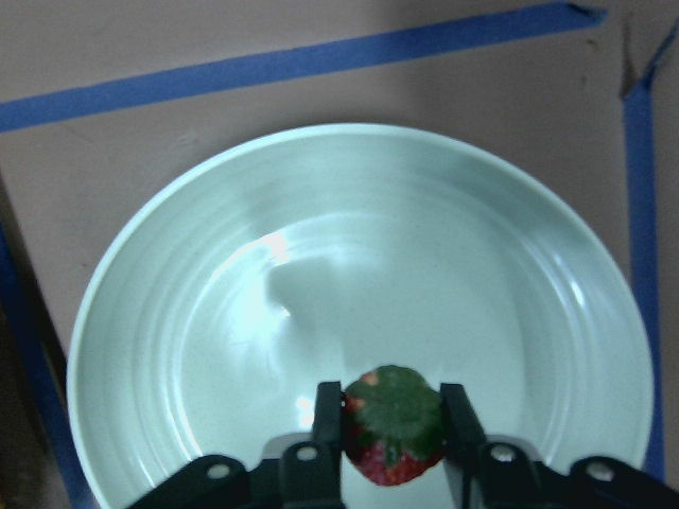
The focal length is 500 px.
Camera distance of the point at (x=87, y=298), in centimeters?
around 16.0 cm
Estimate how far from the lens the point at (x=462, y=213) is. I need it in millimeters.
around 169 mm
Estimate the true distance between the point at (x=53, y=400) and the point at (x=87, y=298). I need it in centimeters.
around 6.8 cm
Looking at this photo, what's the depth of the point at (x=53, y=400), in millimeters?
around 199 mm
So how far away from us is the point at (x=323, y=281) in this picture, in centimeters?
around 18.0 cm
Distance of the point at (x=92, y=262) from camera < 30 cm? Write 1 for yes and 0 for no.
1
